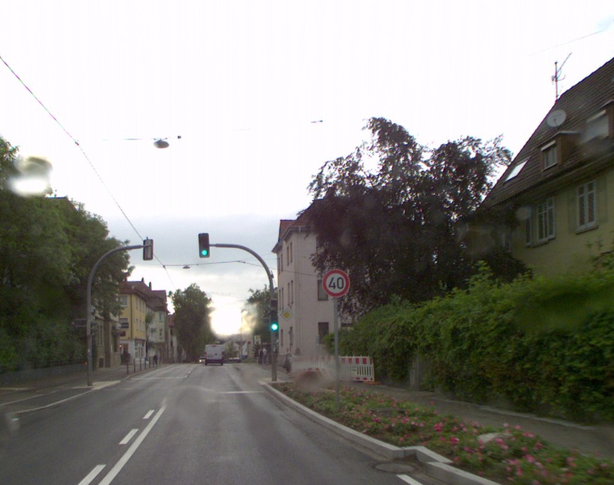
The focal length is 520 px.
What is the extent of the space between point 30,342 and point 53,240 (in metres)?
7.99

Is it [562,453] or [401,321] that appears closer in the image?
[562,453]

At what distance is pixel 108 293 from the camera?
3354 centimetres

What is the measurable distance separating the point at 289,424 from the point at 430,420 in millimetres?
2472

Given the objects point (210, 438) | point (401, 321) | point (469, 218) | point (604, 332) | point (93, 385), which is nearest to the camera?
point (210, 438)

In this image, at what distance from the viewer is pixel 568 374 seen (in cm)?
948

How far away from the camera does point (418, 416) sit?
29.3ft

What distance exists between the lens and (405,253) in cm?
2338

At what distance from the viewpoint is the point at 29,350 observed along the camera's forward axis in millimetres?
25181

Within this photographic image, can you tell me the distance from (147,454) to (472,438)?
4.26m

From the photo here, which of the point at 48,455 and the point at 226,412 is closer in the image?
the point at 48,455

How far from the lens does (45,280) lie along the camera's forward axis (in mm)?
26648

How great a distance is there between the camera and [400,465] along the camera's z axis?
662 cm

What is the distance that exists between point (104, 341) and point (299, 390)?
35.8m

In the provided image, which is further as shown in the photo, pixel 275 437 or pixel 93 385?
pixel 93 385

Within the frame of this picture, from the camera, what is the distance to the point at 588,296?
9433mm

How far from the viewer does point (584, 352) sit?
923 cm

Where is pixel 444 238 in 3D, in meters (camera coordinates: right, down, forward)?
(4.77, -0.01, 20.57)

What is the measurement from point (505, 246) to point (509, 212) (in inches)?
146

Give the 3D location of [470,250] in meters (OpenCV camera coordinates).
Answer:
(6.16, 0.45, 22.25)

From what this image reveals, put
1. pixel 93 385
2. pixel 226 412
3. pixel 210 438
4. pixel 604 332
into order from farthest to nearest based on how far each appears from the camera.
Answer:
pixel 93 385
pixel 226 412
pixel 604 332
pixel 210 438

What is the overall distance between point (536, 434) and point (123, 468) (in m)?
6.08

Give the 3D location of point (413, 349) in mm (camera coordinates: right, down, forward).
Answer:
(3304, 3461, 17335)
